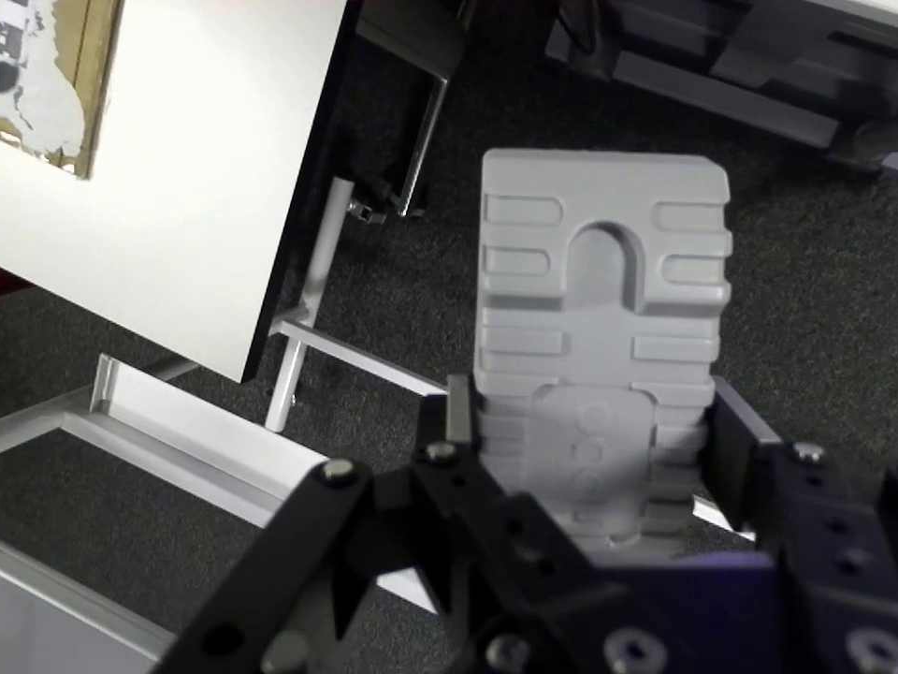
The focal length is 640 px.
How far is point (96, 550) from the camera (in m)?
1.715
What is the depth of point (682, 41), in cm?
90.7
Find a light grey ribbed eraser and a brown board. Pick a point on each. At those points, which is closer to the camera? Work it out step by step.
Light grey ribbed eraser: at (603, 347), depth: about 14.6 cm
Brown board: at (91, 104), depth: about 55.3 cm
Comparison: 14.6 < 55.3
Closer: light grey ribbed eraser
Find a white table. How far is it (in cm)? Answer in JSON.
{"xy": [180, 188], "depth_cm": 55.4}
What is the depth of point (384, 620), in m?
1.536
